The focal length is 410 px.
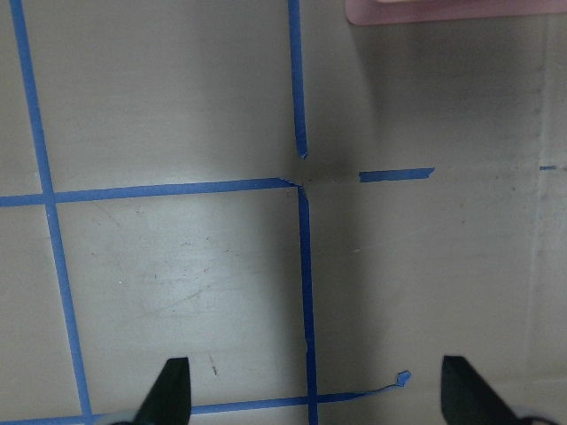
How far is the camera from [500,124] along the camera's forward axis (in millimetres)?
403

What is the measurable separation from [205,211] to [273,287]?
0.10m

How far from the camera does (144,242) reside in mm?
407

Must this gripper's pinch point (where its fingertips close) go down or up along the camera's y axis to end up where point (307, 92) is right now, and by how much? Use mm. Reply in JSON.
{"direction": "up", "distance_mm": 172}

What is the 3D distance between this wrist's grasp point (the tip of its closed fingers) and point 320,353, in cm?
29.8

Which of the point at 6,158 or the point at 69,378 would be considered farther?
the point at 69,378

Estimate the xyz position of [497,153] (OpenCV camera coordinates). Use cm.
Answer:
(21.1, -6.0, 40.9)

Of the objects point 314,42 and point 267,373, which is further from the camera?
point 267,373

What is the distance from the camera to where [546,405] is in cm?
47.2

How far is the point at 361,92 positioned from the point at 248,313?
0.25m

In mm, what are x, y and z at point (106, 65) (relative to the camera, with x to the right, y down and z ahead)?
(-162, -135, 372)

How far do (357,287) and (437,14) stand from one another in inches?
10.73

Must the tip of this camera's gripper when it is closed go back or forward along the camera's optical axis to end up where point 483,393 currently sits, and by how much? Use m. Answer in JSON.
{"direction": "back", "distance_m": 0.043}

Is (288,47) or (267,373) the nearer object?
(288,47)

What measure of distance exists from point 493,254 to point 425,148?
0.14 meters

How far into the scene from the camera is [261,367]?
441mm

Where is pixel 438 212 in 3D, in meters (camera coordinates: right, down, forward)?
(0.155, -0.001, 0.418)

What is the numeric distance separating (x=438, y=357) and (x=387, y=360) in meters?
0.06

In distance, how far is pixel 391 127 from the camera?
397 mm

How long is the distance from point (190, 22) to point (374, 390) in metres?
0.42

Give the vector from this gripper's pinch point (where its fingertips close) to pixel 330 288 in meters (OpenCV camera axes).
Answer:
(0.034, 0.020, 0.267)

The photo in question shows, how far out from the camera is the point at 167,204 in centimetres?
40.0

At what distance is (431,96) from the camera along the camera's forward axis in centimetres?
39.4

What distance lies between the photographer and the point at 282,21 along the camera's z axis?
373 mm

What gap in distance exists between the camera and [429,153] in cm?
40.5
